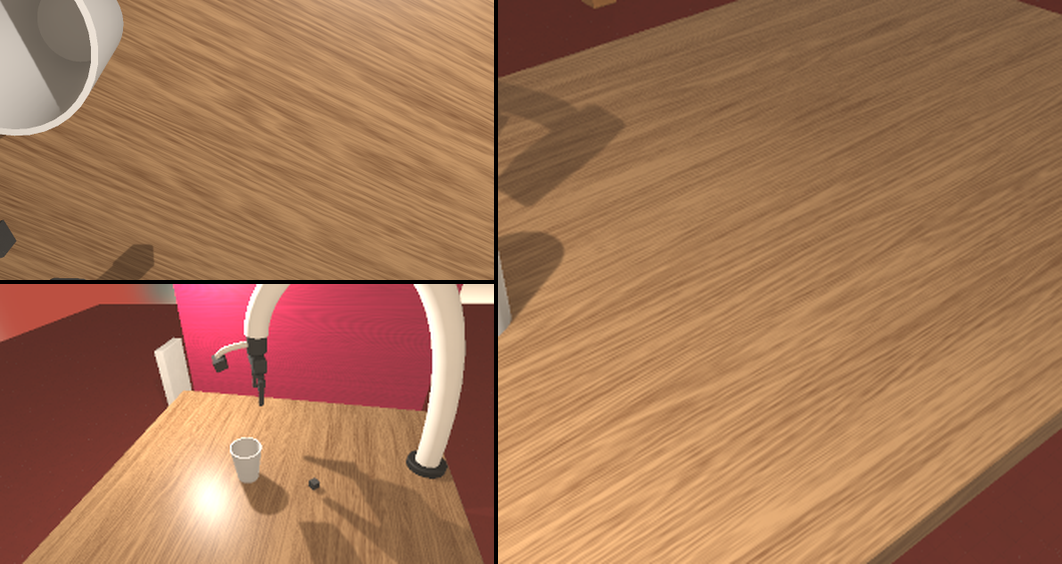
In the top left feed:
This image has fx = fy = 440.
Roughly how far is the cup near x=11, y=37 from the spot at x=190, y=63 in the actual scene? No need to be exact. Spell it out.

Ten centimetres

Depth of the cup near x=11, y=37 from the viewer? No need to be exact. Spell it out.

Twenty-three centimetres

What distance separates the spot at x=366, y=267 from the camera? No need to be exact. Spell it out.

Thirty-four centimetres

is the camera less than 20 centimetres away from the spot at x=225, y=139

No

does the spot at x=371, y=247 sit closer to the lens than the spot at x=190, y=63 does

No

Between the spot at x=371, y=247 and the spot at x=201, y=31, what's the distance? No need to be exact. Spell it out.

Twenty centimetres

